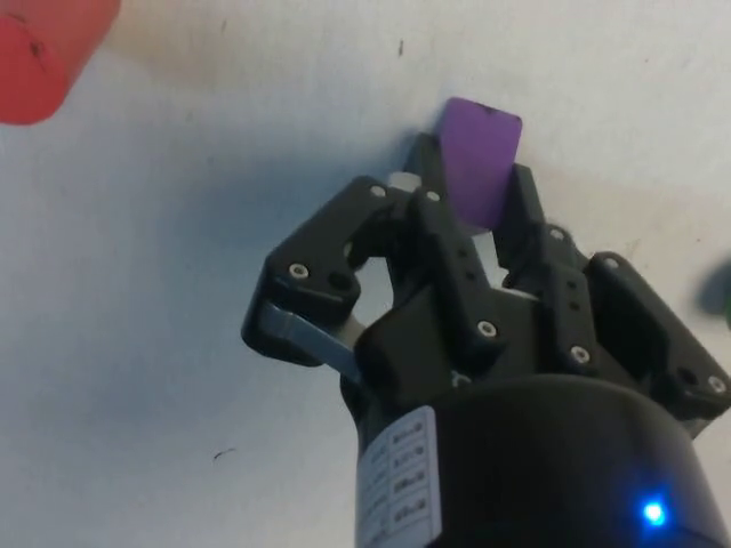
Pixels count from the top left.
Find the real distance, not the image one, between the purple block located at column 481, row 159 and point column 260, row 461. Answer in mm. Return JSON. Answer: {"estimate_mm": 224}
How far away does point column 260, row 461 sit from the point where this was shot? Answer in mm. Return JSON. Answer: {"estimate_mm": 390}
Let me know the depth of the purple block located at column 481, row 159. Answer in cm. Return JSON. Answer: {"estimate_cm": 25.1}
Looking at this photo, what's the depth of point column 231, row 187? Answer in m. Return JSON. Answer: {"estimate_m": 0.268}
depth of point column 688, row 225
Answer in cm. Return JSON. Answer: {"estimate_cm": 28.4}
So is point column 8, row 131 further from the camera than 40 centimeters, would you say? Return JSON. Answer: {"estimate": false}
